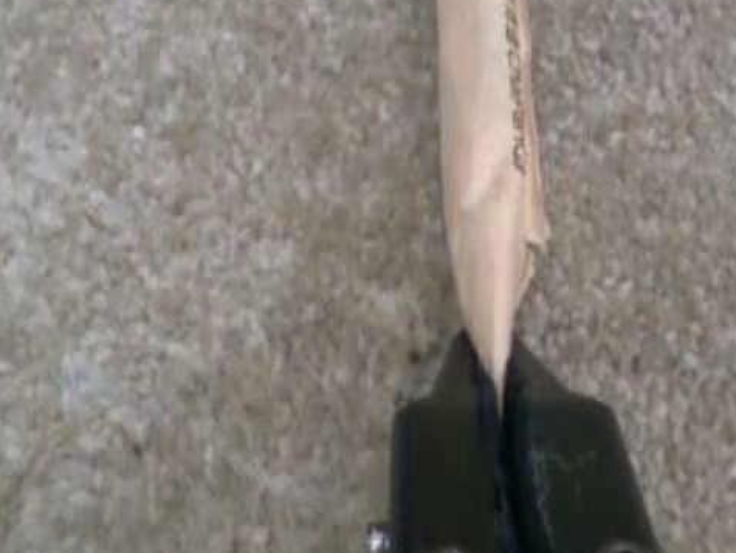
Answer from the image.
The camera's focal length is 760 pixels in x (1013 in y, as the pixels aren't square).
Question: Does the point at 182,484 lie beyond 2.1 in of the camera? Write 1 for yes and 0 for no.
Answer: 1

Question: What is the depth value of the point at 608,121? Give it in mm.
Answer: It's roughly 154 mm from the lens.

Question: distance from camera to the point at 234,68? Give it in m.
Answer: Estimated at 0.17 m.

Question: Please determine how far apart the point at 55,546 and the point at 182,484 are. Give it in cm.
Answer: Approximately 2 cm.

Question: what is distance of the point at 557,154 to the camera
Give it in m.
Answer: Maybe 0.15 m.

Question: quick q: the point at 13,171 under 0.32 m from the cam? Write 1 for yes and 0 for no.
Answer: 1

